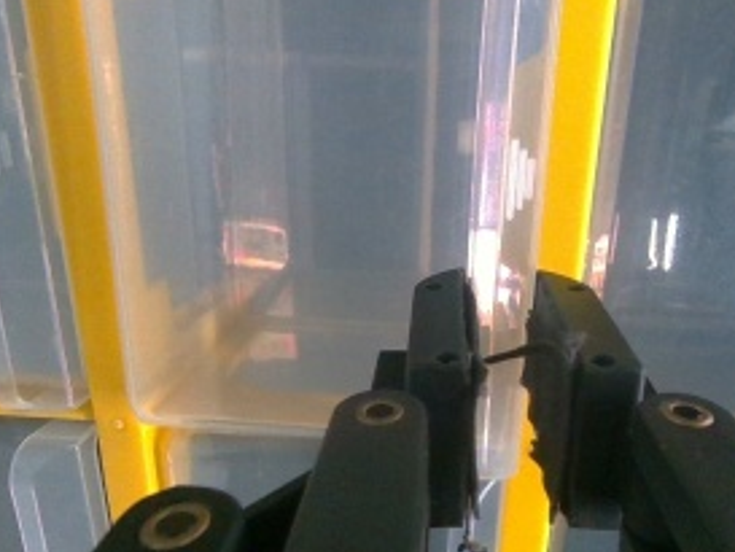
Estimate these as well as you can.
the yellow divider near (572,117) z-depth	4 in
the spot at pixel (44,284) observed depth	5 in
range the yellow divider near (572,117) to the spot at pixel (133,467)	5 in
